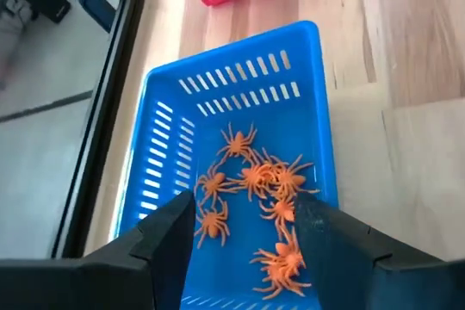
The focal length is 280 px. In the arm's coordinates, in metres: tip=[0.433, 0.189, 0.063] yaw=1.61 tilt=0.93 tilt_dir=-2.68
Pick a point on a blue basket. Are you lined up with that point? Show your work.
Blue basket: pixel (236, 85)
Where the gripper would land if it went straight down: (295, 235)
Gap right in the image ~ -0.018 m
Gap up in the image ~ 0.093 m
Image right, in the arm's axes = (cos(yaw), sin(yaw)) = (cos(1.61), sin(1.61)) = (-0.039, 0.999)
Image up, in the arm's axes = (-sin(yaw), cos(yaw)) = (-0.999, -0.039)
Move = gap right * image right + gap up * image up = -0.018 * (-0.039, 0.999) + 0.093 * (-0.999, -0.039) = (-0.092, -0.022) m
Target = tip + move = (0.433, 0.189) + (-0.092, -0.022) = (0.341, 0.167) m
Length of the move = sqrt((-0.092)**2 + (-0.022)**2) = 0.095 m
Lined up (within 0.02 m)? 0.095 >= 0.02, so no
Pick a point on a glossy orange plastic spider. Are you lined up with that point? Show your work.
Glossy orange plastic spider: pixel (282, 209)
Where the gripper would land if it went straight down: (295, 235)
Gap right in the image ~ -0.004 m
Gap up in the image ~ 0.014 m
Image right, in the arm's axes = (cos(yaw), sin(yaw)) = (cos(1.61), sin(1.61)) = (-0.039, 0.999)
Image up, in the arm's axes = (-sin(yaw), cos(yaw)) = (-0.999, -0.039)
Move = gap right * image right + gap up * image up = -0.004 * (-0.039, 0.999) + 0.014 * (-0.999, -0.039) = (-0.014, -0.005) m
Target = tip + move = (0.433, 0.189) + (-0.014, -0.005) = (0.419, 0.184) m
Length of the move = sqrt((-0.014)**2 + (-0.005)**2) = 0.015 m
Lined up (within 0.02 m)? 0.015 < 0.02, so yes
